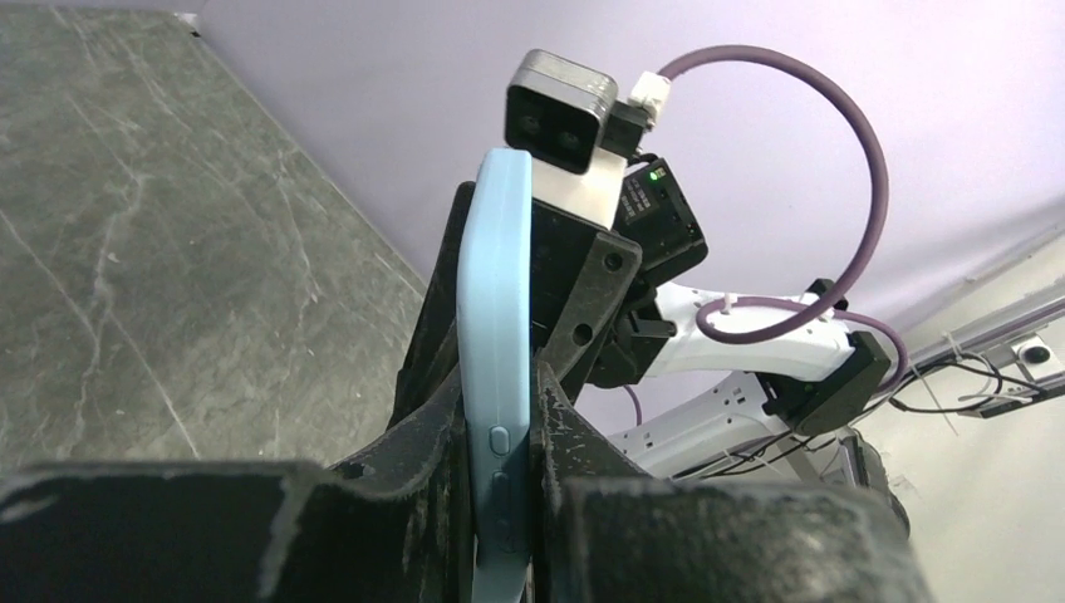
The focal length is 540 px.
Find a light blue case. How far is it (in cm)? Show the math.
Position in the image: (497, 235)
Edges: (461, 375), (530, 375)
Size in the image = 530 - 461 = 69 px
Physical size ~ 1.1 cm
Depth = focal length * physical size / size in the image = 540 * 1.1 / 69 = 8.6 cm
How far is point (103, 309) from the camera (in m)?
0.42
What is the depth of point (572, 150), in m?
0.23
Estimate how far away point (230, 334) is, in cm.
49.8
